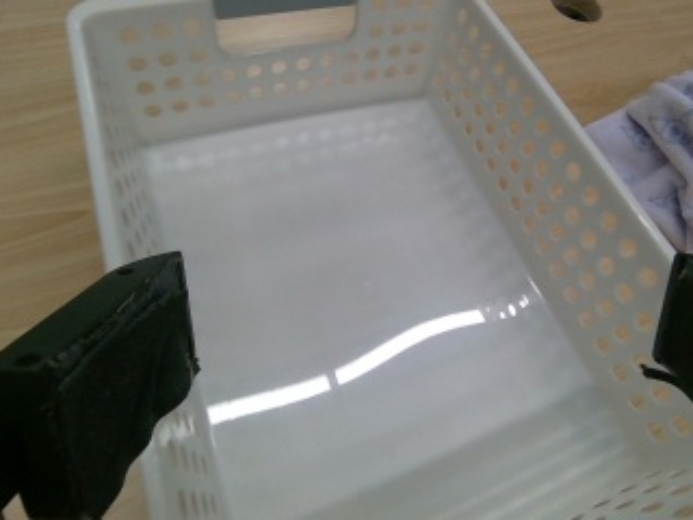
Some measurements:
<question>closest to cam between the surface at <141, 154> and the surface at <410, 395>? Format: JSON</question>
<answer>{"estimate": "surface at <410, 395>"}</answer>
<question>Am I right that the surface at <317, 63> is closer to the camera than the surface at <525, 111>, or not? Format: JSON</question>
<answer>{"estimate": false}</answer>
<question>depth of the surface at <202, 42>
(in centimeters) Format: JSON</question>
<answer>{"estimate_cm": 24.9}</answer>
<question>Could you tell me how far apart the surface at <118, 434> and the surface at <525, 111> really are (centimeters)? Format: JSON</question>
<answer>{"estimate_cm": 23.9}</answer>
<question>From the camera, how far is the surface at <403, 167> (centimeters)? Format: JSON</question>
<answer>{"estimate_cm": 29.8}</answer>
